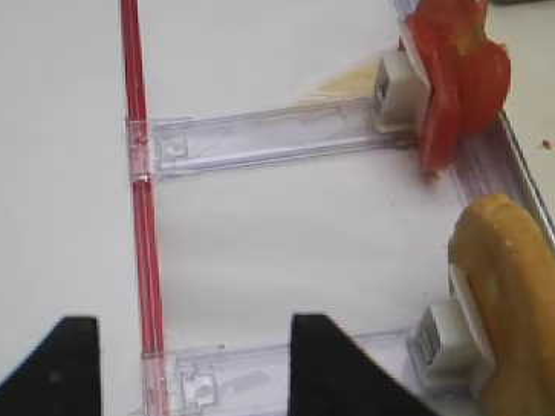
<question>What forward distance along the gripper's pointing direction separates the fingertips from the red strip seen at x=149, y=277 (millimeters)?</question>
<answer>Close to 225 mm.</answer>
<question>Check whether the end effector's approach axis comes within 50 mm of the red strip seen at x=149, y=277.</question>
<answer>no</answer>
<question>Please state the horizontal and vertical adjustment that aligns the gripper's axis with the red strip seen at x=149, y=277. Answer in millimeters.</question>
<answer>Move 18 mm to the left and 101 mm down.</answer>
